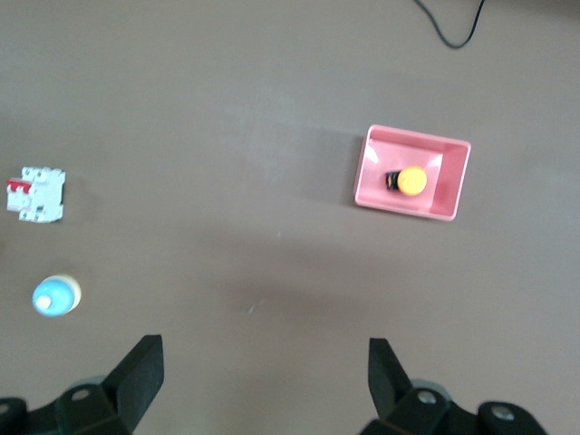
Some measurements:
Estimate depth: the yellow button. Roughly is fine. Answer: 47 centimetres
What depth does the camera see the pink box at? Roughly is fine. Answer: 55 centimetres
How wide should I open the fingers to get around the yellow button? Roughly is fine. Answer: 4 centimetres
